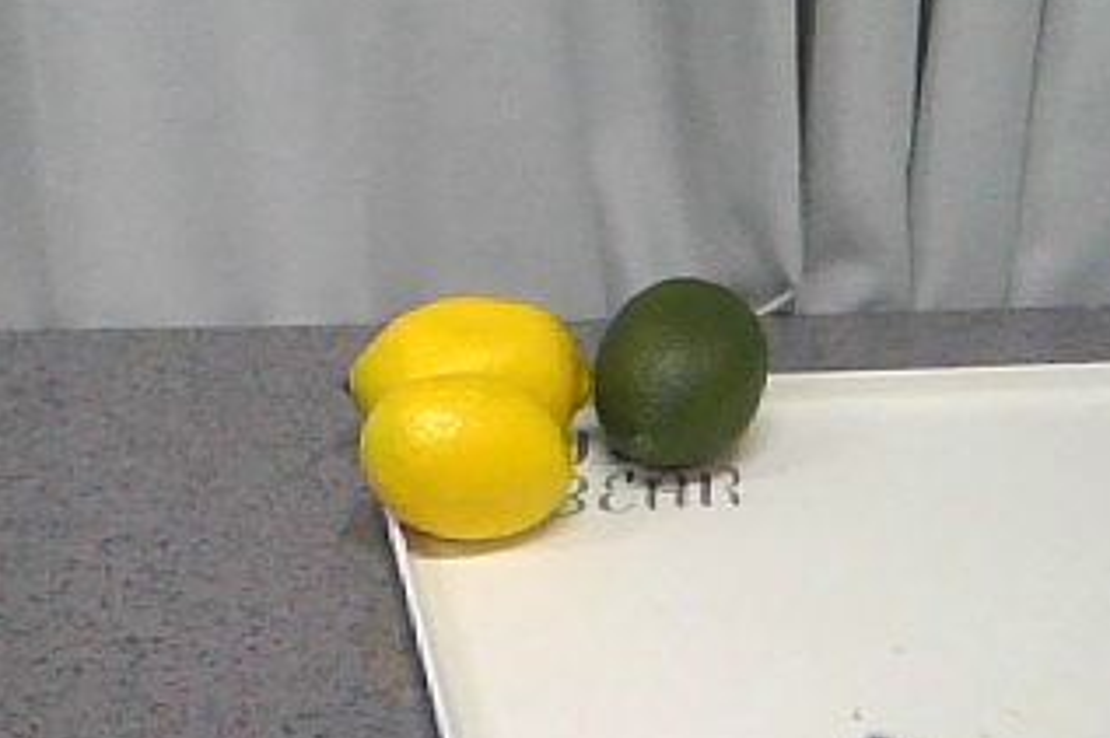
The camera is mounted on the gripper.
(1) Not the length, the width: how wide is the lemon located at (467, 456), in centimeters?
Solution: 7.4
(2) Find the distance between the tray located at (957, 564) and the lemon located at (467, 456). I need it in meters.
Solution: 0.184
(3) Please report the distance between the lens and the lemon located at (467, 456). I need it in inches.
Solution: 22.9
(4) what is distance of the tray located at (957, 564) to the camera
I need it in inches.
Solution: 24.4
